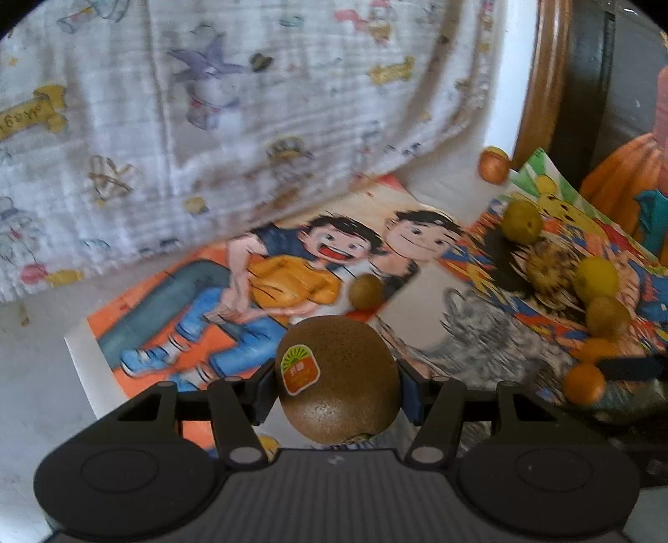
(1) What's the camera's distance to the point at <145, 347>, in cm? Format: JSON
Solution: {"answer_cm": 17.4}
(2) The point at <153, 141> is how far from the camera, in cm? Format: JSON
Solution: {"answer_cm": 15.0}
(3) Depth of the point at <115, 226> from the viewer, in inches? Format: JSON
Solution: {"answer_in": 6.4}
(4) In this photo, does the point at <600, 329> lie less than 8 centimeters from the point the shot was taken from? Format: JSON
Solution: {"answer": false}
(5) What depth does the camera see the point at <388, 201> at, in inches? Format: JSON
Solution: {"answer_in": 14.3}
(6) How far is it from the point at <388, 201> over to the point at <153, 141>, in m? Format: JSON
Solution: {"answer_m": 0.277}
